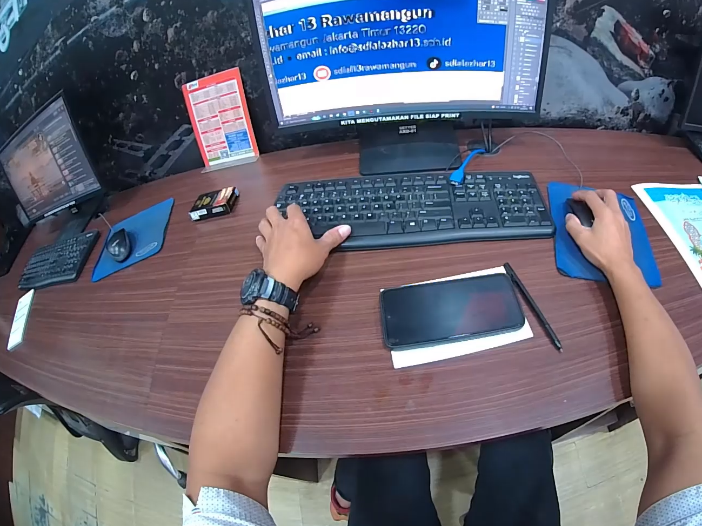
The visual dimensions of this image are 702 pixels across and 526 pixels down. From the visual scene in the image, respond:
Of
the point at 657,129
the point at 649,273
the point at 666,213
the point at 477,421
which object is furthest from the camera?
the point at 657,129

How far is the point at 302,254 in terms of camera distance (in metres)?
0.389

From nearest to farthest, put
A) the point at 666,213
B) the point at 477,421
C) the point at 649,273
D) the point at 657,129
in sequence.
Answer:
1. the point at 477,421
2. the point at 649,273
3. the point at 666,213
4. the point at 657,129

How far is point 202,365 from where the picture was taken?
15.67 inches

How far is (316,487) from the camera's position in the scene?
892 millimetres

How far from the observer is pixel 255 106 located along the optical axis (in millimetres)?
659

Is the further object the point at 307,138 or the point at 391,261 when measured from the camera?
the point at 307,138

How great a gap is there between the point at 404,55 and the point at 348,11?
0.123 meters

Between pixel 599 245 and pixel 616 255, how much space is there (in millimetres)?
27

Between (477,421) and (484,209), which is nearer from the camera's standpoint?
(477,421)

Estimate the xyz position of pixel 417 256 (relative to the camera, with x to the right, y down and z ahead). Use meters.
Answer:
(0.089, -0.009, 0.437)

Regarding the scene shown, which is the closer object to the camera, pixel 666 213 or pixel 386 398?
pixel 386 398

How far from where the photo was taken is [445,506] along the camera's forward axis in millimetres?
782

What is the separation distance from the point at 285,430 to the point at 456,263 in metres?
0.296

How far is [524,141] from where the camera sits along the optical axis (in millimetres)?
572

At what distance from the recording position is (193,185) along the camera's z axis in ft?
2.293

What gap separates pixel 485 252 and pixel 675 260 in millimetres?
329

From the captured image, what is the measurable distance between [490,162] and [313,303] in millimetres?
400

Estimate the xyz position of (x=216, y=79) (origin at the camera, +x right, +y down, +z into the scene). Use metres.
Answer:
(-0.312, -0.383, 0.599)

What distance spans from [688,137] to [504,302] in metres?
0.815

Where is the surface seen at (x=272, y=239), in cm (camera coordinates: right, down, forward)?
(-10.2, -2.9, 42.0)

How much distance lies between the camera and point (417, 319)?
1.204 feet

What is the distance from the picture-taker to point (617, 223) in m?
0.331
